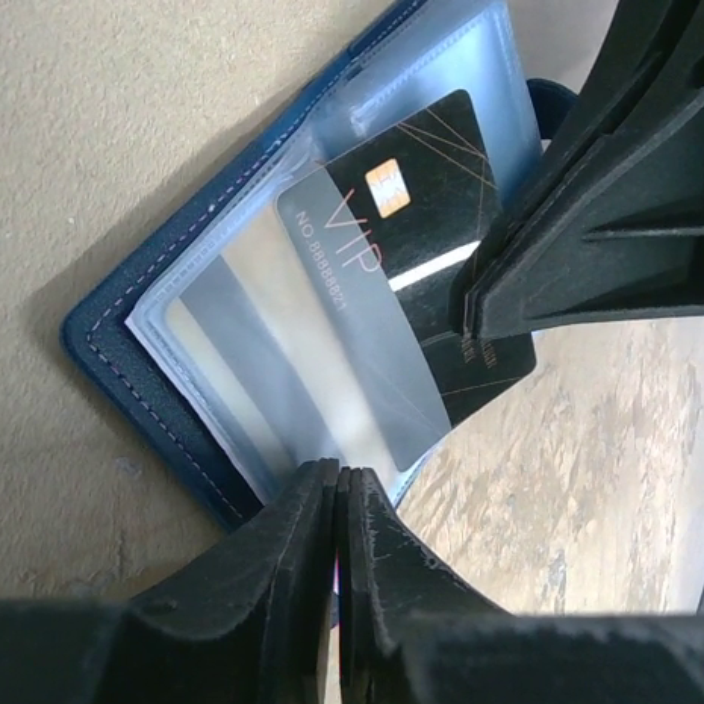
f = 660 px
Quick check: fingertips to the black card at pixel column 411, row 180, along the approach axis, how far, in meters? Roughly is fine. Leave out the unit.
0.06
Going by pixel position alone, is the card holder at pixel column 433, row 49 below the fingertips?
no
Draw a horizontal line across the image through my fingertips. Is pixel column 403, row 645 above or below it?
below
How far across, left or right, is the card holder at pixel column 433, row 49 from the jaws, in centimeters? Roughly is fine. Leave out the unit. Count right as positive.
2
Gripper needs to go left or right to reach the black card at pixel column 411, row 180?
right
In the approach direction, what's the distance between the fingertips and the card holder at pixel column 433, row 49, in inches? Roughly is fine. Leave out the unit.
3
